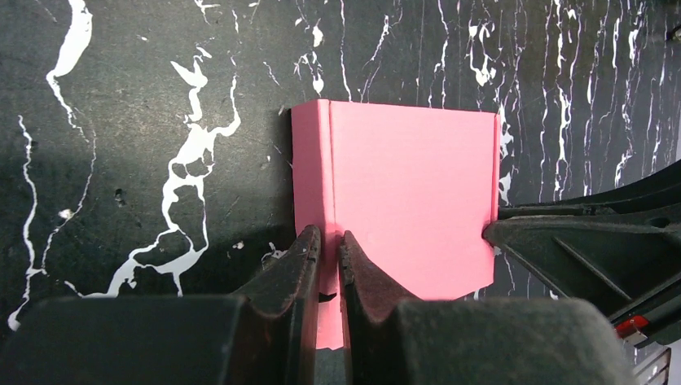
Which is the closer of the two, the surface at [332, 360] or the surface at [210, 280]? surface at [210, 280]
what depth is the surface at [218, 343] at
Report lengths in cm. No need to be exact. Leave out the unit. 3
When you look at this picture and think about how far things are from the camera, which would you say is nearer, the surface at [110, 111] or the surface at [551, 33]? surface at [110, 111]
